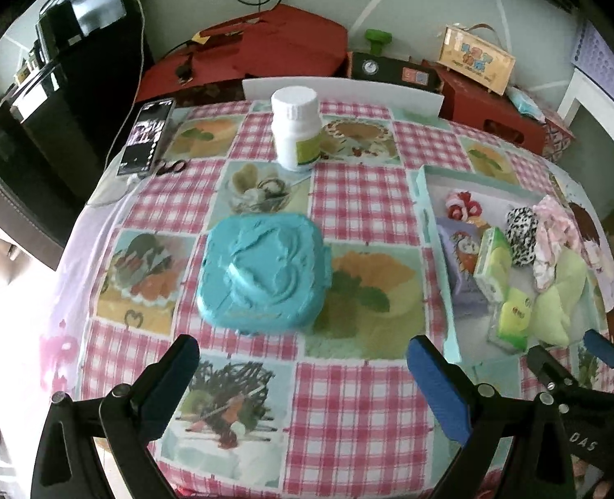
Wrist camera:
Which sits in front relative to the camera, the spot at (x=349, y=219) or the spot at (x=439, y=81)? Format: JSON
Answer: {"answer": "spot at (x=349, y=219)"}
Which sits in front relative to the camera, the spot at (x=281, y=430) or the spot at (x=177, y=85)? Format: JSON
Answer: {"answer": "spot at (x=281, y=430)"}
Which sits in front relative to the camera, the spot at (x=202, y=355) or the spot at (x=282, y=150)? Format: JSON
Answer: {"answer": "spot at (x=202, y=355)"}
What depth would a depth sensor at the camera report for the spot at (x=330, y=457) (centimetres)? Format: JSON
Answer: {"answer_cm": 15.3}
Quick check: how far is the spot at (x=202, y=355) from the spot at (x=439, y=81) (centimetres)? Format: JSON
Answer: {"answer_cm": 60.5}
